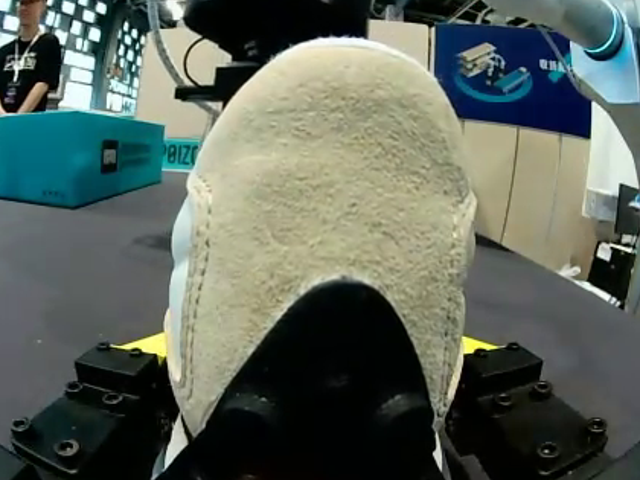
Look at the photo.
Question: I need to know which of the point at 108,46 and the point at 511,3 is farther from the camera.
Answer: the point at 108,46

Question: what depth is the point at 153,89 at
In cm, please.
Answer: ~224.0 cm

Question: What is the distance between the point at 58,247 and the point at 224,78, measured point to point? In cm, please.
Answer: ~23.3 cm

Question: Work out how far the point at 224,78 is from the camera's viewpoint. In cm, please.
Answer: ~14.5 cm

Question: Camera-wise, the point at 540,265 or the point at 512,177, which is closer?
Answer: the point at 540,265

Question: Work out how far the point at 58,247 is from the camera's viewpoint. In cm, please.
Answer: ~22.9 cm

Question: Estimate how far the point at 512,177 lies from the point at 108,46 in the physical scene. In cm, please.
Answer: ~790.0 cm

